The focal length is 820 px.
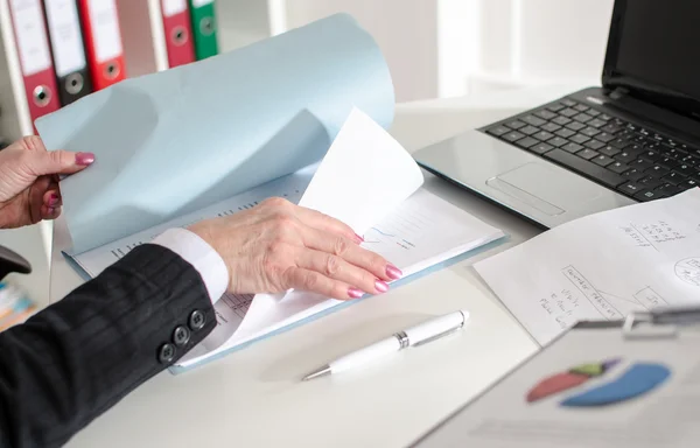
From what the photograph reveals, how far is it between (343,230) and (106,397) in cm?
29

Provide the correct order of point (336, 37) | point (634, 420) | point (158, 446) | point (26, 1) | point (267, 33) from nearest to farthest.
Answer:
point (634, 420) < point (158, 446) < point (336, 37) < point (26, 1) < point (267, 33)

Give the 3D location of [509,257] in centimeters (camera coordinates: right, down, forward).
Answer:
(16, 3, 82)

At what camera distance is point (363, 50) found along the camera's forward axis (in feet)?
3.30

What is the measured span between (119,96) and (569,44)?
3.76ft

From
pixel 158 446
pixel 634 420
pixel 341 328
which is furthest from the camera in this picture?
pixel 341 328

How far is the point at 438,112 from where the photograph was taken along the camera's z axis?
1176 mm

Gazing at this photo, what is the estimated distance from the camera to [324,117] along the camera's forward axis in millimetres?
962

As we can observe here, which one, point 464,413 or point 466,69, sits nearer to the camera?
point 464,413

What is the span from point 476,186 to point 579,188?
0.11m

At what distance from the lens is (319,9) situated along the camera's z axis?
217 cm

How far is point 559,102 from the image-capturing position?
43.0 inches

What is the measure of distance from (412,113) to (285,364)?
568mm

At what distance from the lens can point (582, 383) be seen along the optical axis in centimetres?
40

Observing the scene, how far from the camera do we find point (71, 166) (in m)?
0.89

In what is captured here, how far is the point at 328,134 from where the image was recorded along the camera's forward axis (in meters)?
0.97

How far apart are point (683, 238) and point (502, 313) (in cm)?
20

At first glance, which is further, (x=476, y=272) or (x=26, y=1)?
(x=26, y=1)

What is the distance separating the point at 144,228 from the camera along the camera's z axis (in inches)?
35.6

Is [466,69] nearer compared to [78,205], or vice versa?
[78,205]

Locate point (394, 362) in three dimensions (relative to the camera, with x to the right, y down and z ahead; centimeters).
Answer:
(4, 12, 70)

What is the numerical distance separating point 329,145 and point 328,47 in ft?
0.41

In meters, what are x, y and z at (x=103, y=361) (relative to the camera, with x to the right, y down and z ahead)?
(-0.20, 0.11, 0.67)
